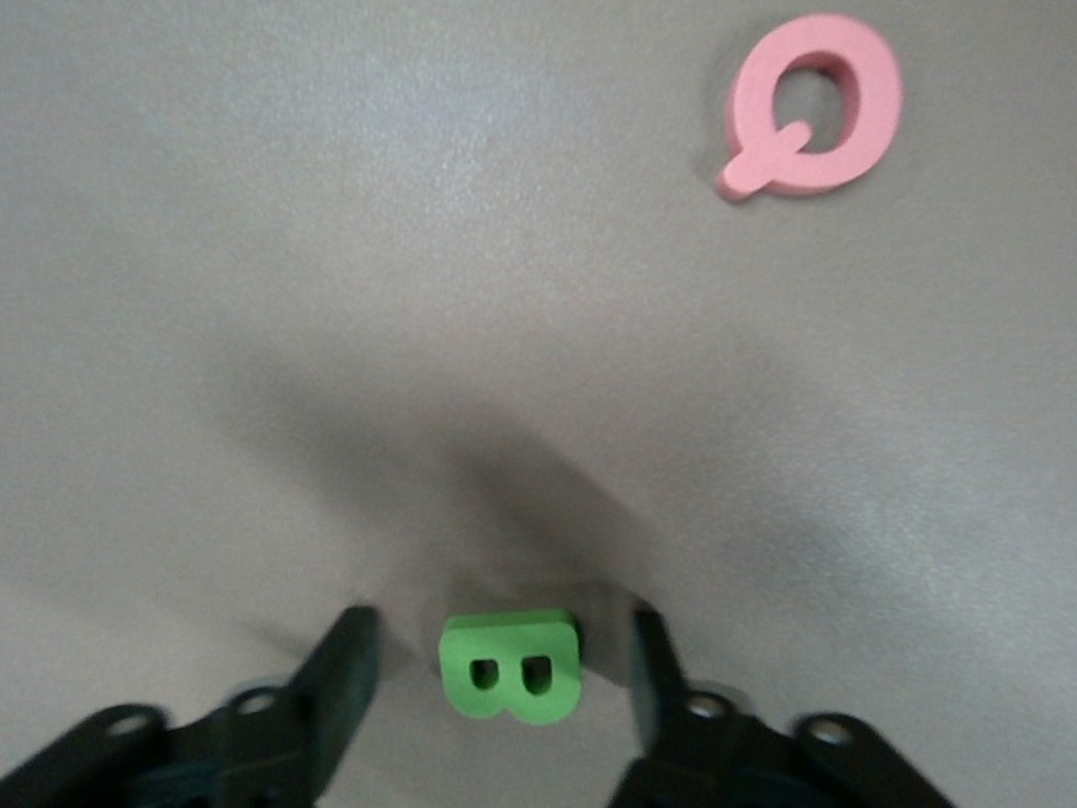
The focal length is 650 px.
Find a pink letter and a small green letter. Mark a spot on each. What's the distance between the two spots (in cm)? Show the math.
Pink letter: at (835, 46), depth ~ 12.5 cm
Small green letter: at (510, 660), depth ~ 14.5 cm
Gap across the image ~ 14.2 cm
Depth gap = 14.5 - 12.5 = 2.0 cm
Straight-line distance = sqrt(gap across the image**2 + depth gap**2) = sqrt(14.2**2 + 2.0**2) = 14.3 cm
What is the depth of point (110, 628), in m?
0.152
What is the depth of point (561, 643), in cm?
14.4
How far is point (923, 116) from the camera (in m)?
0.134
